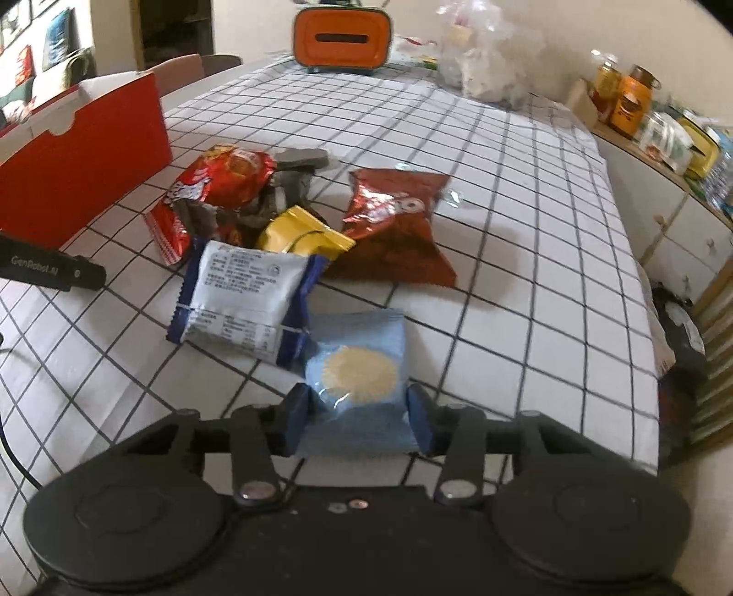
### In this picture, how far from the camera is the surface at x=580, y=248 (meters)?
0.27

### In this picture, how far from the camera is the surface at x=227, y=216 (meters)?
0.19

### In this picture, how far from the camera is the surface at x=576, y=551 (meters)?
0.04

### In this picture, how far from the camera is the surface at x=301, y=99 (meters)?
0.43

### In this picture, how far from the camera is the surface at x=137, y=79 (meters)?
0.21

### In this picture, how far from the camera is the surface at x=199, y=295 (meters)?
0.17

